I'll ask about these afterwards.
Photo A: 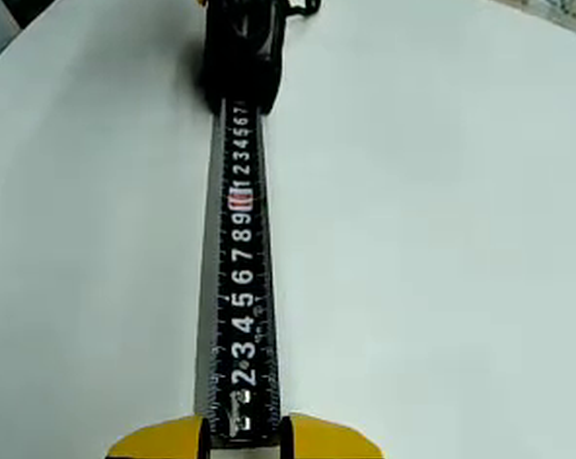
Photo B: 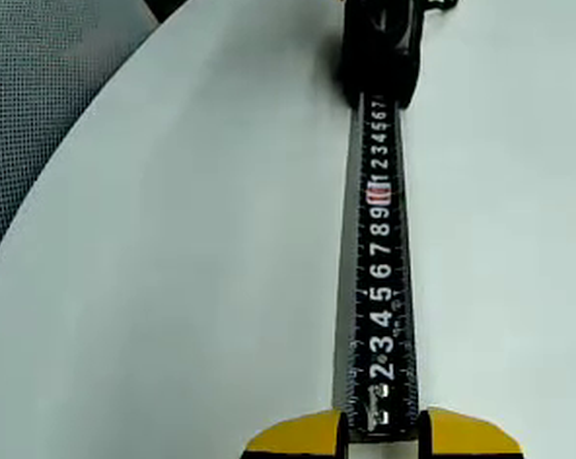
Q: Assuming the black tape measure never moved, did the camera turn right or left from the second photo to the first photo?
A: right
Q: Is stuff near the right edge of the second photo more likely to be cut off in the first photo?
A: no
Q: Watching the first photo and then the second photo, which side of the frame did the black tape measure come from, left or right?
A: left
